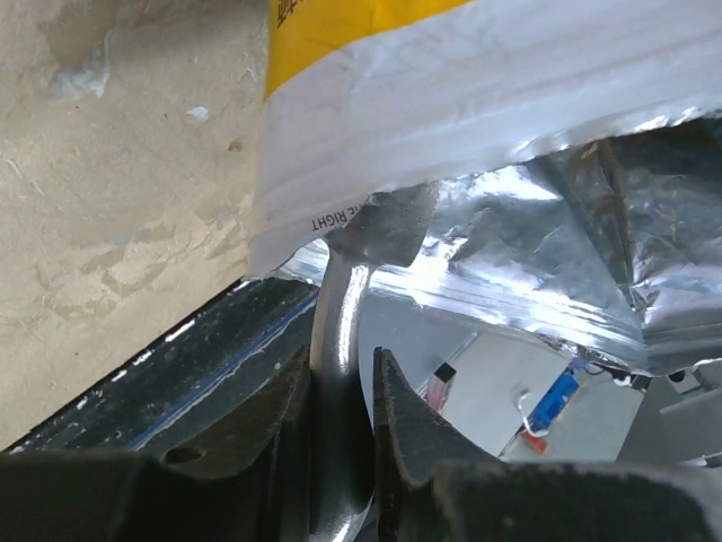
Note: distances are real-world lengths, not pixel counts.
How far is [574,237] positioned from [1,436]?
251 millimetres

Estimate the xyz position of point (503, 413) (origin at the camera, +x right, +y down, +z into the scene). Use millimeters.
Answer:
(820, 818, 2747)

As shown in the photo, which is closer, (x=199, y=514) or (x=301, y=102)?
(x=199, y=514)

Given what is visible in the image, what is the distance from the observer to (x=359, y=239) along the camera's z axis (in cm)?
9.3

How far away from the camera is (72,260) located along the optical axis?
194mm

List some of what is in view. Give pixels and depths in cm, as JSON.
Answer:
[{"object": "metal scoop", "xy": [340, 302], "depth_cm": 11.2}]

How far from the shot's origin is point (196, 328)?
273 mm

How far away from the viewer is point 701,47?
0.205 ft

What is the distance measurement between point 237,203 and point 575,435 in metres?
3.157

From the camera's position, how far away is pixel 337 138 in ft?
0.271

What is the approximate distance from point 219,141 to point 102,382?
13.5 centimetres

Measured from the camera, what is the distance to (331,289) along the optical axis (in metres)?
0.111

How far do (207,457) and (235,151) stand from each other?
17.9 cm

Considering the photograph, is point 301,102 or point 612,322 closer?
point 301,102

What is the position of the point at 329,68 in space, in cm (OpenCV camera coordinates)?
(-0.5, -3.4, 8.2)

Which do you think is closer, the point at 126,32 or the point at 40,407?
the point at 126,32

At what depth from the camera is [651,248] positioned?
14.3 centimetres

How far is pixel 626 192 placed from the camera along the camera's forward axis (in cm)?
13.7
